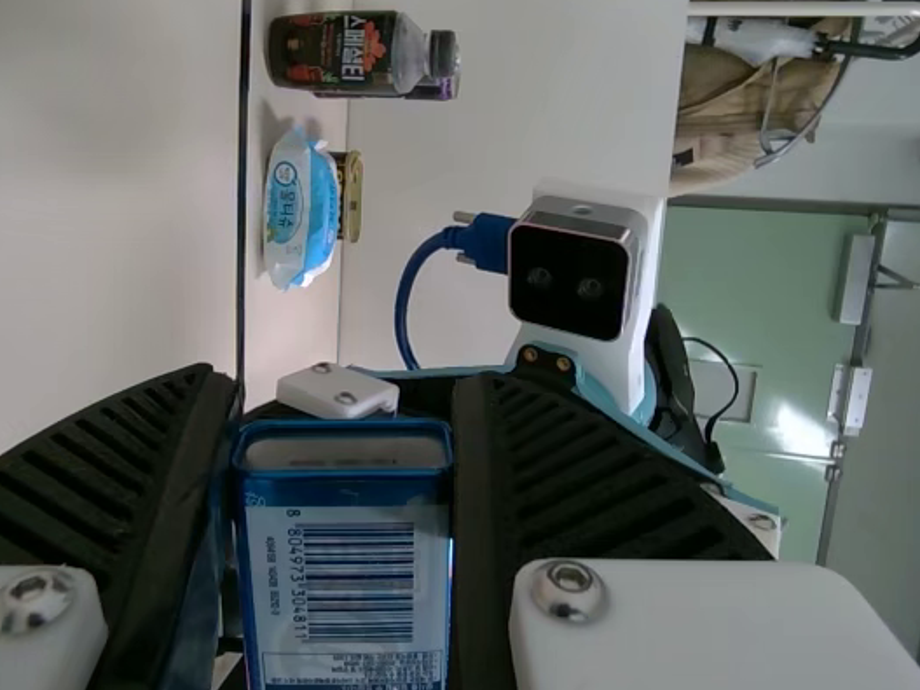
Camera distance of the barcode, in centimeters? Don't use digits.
eleven centimetres
